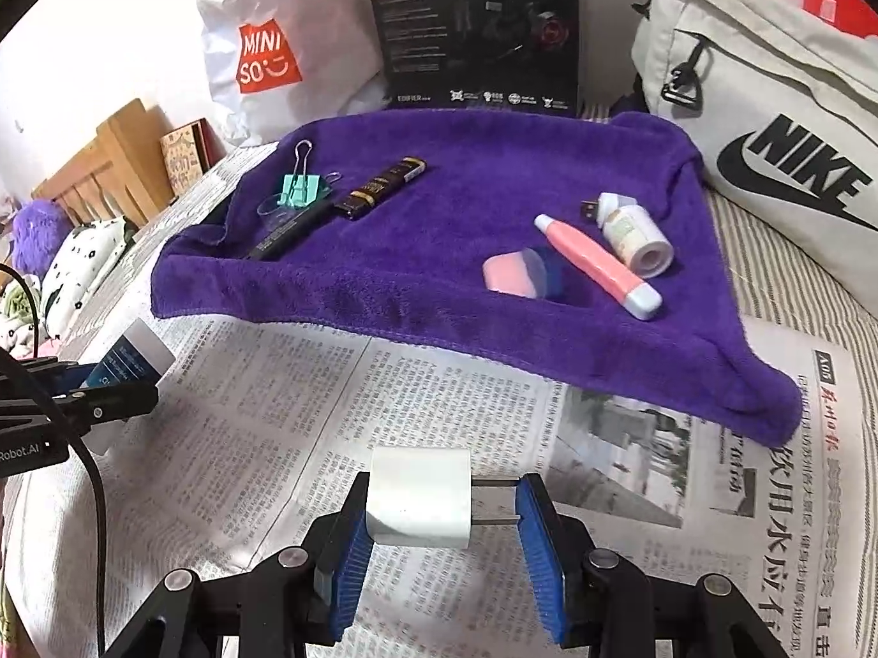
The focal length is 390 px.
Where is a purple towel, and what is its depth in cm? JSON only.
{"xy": [441, 255], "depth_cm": 21.4}
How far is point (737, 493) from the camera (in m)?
0.129
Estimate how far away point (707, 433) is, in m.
0.146
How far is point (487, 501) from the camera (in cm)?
14.5
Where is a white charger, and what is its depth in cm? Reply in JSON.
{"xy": [418, 497], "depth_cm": 10.2}
